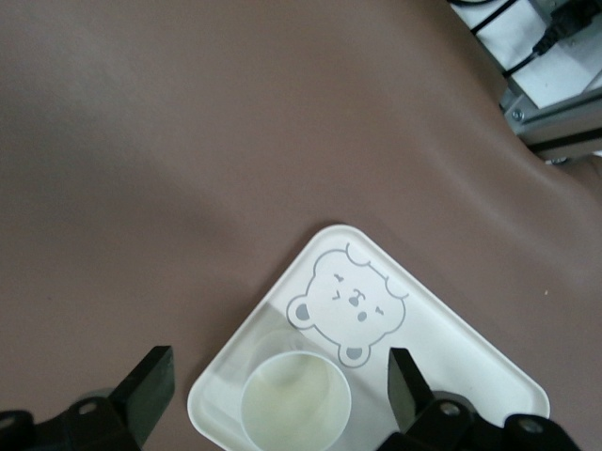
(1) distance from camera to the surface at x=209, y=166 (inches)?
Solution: 12.3 inches.
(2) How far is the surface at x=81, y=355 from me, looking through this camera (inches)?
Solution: 11.8 inches.
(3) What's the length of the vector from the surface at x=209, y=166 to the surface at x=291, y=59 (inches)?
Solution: 4.7 inches.
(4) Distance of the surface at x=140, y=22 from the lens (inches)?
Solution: 11.8 inches.
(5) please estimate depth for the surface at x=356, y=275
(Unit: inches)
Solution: 13.2 inches.
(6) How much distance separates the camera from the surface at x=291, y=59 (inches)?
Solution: 12.7 inches.
